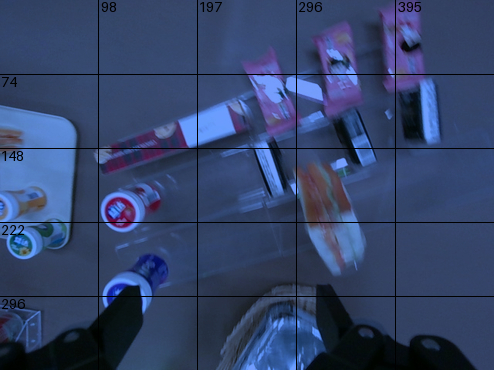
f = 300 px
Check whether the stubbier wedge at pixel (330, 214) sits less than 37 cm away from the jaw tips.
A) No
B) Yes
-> B
